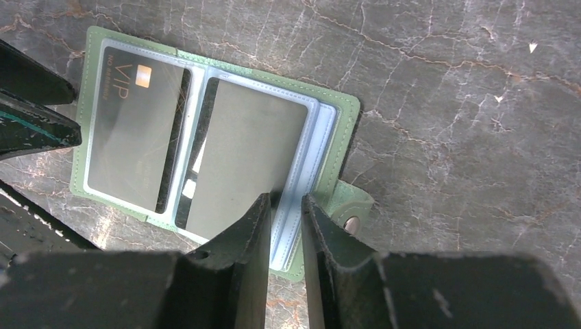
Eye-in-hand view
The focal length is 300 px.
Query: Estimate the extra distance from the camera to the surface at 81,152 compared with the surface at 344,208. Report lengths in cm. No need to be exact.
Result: 3 centimeters
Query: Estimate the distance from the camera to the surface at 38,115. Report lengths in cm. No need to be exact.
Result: 14 centimeters
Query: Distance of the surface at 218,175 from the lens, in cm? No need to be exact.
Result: 16 centimeters
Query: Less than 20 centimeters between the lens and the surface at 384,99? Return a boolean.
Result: true
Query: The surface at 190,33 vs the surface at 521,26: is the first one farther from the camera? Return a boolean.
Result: true
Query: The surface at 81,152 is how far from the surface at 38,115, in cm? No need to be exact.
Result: 5 centimeters
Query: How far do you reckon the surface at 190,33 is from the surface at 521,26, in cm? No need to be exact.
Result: 16 centimeters
